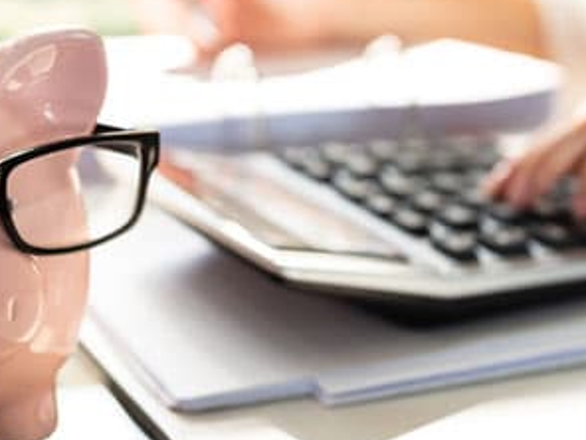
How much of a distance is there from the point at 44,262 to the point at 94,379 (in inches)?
4.7

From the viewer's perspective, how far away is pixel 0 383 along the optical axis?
13.4 inches

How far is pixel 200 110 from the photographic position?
0.67m

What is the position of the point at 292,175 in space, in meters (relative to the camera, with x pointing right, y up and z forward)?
(0.00, 0.02, 0.59)

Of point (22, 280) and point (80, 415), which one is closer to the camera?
point (22, 280)

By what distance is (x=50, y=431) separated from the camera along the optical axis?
36 cm

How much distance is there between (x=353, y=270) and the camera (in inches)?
17.4

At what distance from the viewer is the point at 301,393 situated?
426 mm

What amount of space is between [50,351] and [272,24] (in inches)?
25.1

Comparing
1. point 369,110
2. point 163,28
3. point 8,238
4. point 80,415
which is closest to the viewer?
point 8,238

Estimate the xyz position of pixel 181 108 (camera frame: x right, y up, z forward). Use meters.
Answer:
(-0.06, 0.06, 0.68)

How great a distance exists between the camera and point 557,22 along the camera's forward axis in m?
1.09

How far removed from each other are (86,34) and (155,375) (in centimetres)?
14

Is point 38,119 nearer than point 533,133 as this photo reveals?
Yes

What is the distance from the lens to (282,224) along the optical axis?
1.64 feet

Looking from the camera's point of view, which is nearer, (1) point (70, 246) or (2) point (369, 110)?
(1) point (70, 246)

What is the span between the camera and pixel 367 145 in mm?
629

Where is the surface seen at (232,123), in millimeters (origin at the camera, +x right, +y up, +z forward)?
(-31, 49, 656)

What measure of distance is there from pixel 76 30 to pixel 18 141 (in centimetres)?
3

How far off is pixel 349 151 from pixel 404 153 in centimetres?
3

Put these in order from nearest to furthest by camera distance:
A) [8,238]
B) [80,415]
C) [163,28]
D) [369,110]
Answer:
1. [8,238]
2. [80,415]
3. [369,110]
4. [163,28]

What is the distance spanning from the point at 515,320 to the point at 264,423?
0.42 feet

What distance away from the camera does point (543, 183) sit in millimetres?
566
